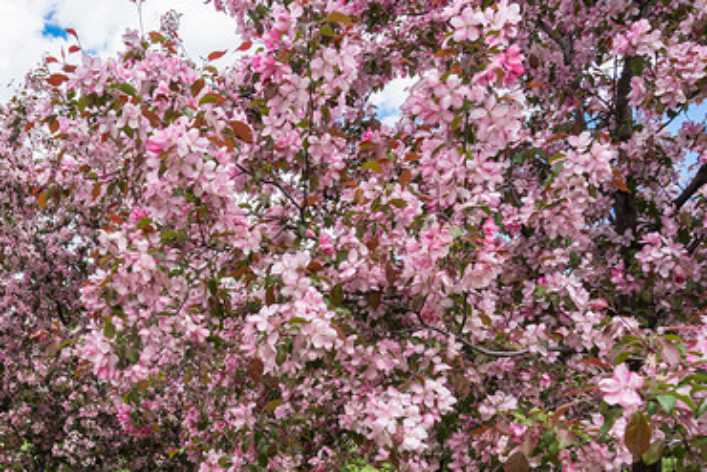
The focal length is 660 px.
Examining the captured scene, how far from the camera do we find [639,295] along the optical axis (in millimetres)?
5293

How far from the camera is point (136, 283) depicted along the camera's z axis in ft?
11.8

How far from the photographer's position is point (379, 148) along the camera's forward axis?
4358 millimetres

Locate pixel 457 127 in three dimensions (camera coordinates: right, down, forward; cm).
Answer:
(54, -61, 383)

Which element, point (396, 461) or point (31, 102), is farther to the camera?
point (31, 102)

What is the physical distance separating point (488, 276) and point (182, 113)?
2.04m

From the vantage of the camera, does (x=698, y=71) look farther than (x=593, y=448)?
Yes

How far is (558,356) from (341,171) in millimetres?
2118

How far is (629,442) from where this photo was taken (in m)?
2.71

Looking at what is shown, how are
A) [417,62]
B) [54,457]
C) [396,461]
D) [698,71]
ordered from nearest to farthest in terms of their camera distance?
1. [396,461]
2. [698,71]
3. [417,62]
4. [54,457]

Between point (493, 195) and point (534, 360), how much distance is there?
138 centimetres

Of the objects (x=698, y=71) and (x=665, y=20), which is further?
(x=665, y=20)

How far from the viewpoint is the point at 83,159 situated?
5.06 meters

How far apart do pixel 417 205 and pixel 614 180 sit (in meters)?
1.60

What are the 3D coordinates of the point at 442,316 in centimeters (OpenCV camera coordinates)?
(50, 48, 413)

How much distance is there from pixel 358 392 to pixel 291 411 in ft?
2.67

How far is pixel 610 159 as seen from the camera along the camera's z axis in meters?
4.53

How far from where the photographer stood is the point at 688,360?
3.21m

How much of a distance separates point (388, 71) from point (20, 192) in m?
5.18

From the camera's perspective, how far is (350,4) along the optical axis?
5.20m

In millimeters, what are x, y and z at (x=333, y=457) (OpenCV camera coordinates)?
(-152, 1374, 4139)

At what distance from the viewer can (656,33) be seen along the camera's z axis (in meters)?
4.88

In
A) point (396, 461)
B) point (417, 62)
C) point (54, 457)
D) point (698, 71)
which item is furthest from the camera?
point (54, 457)
